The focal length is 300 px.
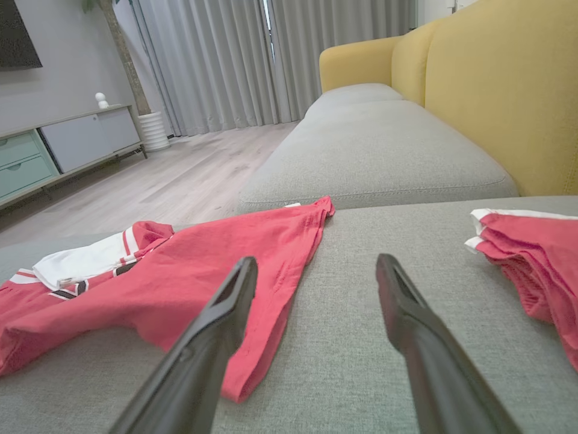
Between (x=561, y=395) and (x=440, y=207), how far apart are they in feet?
0.861

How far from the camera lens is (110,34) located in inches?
123.16

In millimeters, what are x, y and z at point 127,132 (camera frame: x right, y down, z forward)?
(-1424, -740, 2791)

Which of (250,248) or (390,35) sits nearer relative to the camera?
(250,248)

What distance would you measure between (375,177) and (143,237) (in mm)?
405

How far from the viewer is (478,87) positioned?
74.6 centimetres

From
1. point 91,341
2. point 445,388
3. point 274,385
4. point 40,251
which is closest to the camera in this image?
point 445,388

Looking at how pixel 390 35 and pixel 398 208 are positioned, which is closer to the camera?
pixel 398 208

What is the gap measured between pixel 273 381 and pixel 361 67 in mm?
2741

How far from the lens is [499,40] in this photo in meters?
0.631

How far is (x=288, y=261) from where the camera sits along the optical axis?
0.269m

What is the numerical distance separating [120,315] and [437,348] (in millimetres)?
202

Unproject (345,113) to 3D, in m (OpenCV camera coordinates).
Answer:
(0.225, -0.407, 1.187)

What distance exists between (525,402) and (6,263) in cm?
61.5

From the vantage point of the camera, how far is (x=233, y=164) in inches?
88.77

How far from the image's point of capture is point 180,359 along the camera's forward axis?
6.7 centimetres

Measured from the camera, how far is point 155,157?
299.2 centimetres

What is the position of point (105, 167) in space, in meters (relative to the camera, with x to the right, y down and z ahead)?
(-1.748, -0.468, 2.984)

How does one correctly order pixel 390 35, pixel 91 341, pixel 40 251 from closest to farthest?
pixel 91 341 < pixel 40 251 < pixel 390 35

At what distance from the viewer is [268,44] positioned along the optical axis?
3384mm

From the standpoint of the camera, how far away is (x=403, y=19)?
3032 mm

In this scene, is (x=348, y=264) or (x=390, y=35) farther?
(x=390, y=35)

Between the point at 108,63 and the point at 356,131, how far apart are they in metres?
3.215
